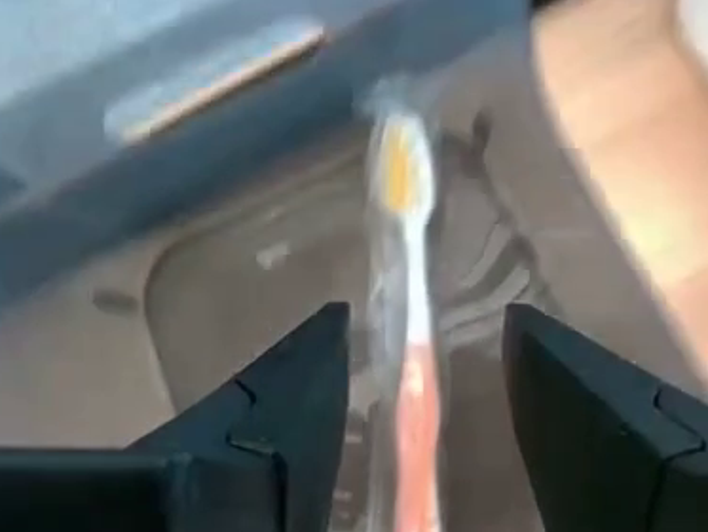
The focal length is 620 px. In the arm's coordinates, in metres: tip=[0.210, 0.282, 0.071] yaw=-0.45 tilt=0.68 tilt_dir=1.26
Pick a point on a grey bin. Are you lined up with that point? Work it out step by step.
Grey bin: pixel (230, 217)
Spot straight below the gripper: (433, 369)
Offset right in the image ~ -0.064 m
Offset up in the image ~ 0.050 m
Image right, in the arm's axes = (cos(yaw), sin(yaw)) = (cos(-0.45), sin(-0.45)) = (0.900, -0.435)
Image up, in the arm's axes = (-sin(yaw), cos(yaw)) = (0.435, 0.900)
Move = offset right * image right + offset up * image up = -0.064 * (0.900, -0.435) + 0.050 * (0.435, 0.900) = (-0.036, 0.073) m
Goal = tip + move = (0.210, 0.282) + (-0.036, 0.073) = (0.174, 0.355) m
Length of the move = sqrt((-0.036)**2 + 0.073**2) = 0.081 m
Lined up (within 0.02 m)? 0.081 >= 0.02, so no
